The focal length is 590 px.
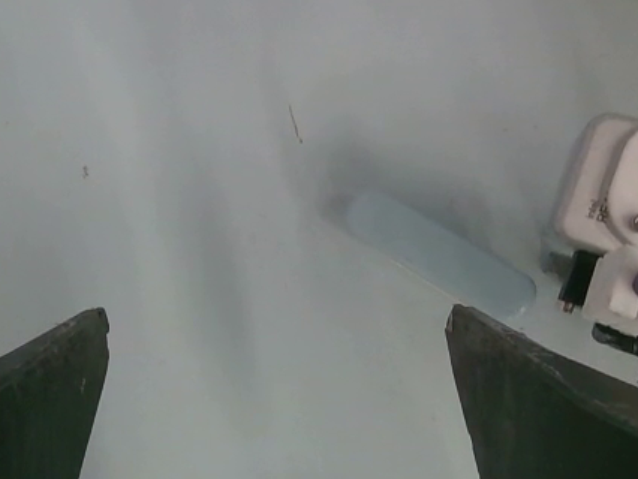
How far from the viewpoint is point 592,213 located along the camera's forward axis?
170 millimetres

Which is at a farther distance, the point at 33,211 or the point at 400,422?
the point at 33,211

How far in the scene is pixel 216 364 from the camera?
344 millimetres

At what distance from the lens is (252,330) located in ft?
1.127

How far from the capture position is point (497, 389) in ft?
0.398

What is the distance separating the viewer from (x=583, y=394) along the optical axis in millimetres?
92

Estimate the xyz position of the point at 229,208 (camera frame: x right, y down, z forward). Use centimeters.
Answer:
(-5.4, -1.8, 34.9)

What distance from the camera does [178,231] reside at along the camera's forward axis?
35.1 cm

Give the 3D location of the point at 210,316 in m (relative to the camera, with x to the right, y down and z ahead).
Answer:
(-0.065, 0.046, 0.346)

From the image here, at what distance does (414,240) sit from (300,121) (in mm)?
102

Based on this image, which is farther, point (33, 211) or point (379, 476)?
point (33, 211)

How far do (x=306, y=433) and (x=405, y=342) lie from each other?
7.8 cm

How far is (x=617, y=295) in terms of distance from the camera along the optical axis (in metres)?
0.161

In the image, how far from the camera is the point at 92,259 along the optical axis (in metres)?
0.355

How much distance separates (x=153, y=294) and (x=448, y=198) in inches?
7.21

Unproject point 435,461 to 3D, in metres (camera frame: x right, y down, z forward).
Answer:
(0.064, 0.124, 0.330)

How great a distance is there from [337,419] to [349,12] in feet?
0.782

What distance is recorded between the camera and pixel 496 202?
0.335 metres

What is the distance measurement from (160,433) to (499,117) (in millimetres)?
270

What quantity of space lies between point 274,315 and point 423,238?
0.099 m
